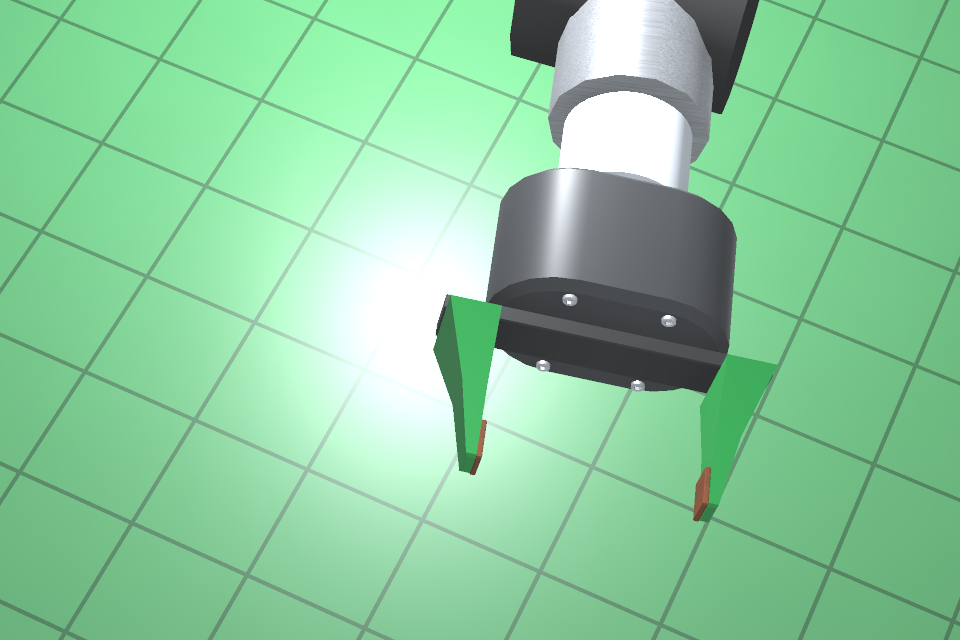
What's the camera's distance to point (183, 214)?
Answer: about 92.9 centimeters
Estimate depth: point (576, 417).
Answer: about 88.5 centimeters
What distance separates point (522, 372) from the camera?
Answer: about 89.5 centimeters
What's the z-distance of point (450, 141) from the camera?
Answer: about 95.2 centimeters
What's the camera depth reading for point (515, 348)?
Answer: about 75.0 centimeters
